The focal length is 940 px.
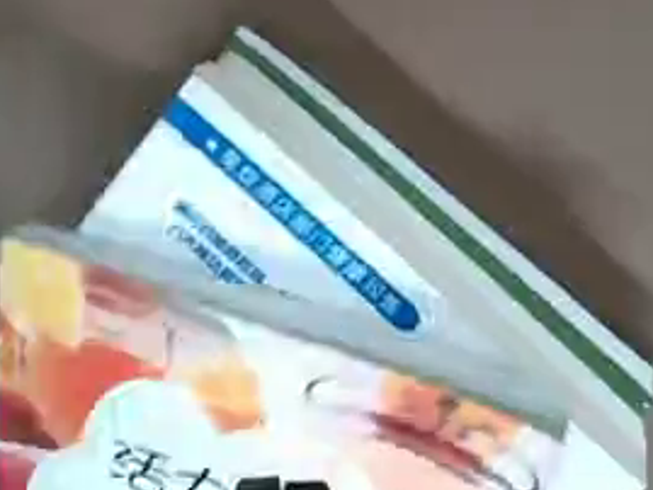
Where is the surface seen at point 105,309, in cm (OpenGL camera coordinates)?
(-6.5, -1.9, -27.7)

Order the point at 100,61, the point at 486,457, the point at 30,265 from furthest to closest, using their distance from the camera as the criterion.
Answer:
the point at 100,61 → the point at 30,265 → the point at 486,457

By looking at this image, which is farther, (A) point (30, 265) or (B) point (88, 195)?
(B) point (88, 195)

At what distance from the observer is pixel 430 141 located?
0.29 meters

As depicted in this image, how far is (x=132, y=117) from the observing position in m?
0.32

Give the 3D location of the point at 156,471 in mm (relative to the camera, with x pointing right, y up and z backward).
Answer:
(-52, -70, -294)

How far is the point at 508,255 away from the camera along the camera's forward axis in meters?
0.29

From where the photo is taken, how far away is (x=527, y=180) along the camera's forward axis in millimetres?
288

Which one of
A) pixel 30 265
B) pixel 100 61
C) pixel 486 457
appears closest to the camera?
pixel 486 457

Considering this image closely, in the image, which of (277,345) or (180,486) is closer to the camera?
(277,345)

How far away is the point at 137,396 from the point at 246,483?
14.2 centimetres

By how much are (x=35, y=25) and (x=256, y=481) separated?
0.719ft

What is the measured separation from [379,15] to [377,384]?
11.0 centimetres

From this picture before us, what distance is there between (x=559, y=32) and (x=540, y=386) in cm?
10.2

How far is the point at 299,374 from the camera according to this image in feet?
0.87

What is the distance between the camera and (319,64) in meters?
0.29

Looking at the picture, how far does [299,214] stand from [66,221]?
115 mm

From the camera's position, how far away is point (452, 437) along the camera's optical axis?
256mm

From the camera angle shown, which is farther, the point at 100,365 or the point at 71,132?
the point at 71,132

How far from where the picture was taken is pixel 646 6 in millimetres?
261

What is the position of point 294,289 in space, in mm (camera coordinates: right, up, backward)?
(-9, -12, -269)

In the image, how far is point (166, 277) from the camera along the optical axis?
0.896 ft

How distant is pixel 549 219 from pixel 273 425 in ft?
0.34
